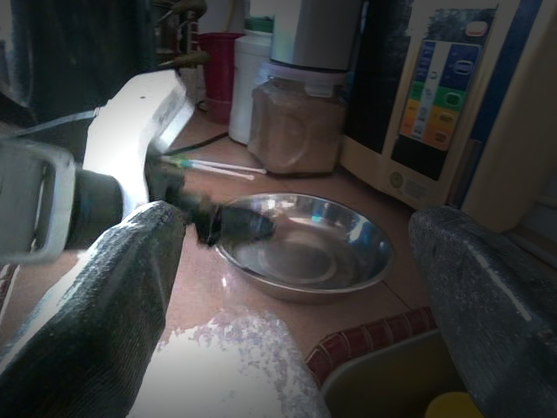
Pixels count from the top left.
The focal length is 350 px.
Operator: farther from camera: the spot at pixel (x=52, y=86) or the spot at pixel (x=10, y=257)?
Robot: the spot at pixel (x=52, y=86)
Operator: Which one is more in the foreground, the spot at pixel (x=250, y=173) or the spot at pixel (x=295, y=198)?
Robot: the spot at pixel (x=295, y=198)
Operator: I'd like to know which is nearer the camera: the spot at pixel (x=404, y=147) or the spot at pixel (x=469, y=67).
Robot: the spot at pixel (x=469, y=67)
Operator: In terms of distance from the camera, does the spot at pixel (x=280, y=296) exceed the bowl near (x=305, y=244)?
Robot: no
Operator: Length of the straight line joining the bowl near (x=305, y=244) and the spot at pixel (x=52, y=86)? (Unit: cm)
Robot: 30.5 centimetres
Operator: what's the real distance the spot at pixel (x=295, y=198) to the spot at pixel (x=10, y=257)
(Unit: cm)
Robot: 26.5 centimetres
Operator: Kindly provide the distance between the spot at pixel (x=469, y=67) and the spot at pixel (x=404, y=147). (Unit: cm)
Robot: 10.5 centimetres
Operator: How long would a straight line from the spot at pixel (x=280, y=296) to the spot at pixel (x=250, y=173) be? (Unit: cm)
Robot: 25.9 centimetres
